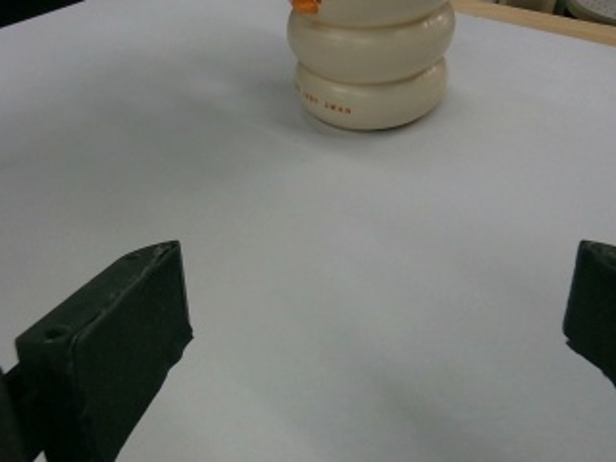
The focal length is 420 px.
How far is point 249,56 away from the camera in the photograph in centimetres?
36.2

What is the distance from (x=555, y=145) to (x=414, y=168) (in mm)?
88

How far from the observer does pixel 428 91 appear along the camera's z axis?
25.4 cm

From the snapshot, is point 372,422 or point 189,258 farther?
point 189,258

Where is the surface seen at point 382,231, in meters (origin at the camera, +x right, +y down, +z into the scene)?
(0.038, 0.000, 0.209)

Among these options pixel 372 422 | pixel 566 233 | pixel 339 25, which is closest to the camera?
pixel 372 422

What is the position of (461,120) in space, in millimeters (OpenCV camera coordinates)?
(101, -73, 268)

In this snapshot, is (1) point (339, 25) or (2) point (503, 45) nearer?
(1) point (339, 25)

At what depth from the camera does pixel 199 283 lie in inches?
7.88

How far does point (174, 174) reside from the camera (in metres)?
0.26

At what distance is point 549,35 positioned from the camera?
34.2cm

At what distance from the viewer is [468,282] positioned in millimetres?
183

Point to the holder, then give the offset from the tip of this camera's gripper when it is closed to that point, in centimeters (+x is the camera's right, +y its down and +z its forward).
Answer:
(372, 68), offset (1.9, -9.8, 12.1)

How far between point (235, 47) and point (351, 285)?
28.1 cm

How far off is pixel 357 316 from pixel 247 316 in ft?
0.16

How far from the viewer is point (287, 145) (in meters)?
0.27

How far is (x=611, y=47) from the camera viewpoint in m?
0.32

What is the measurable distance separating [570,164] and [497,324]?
0.398 feet
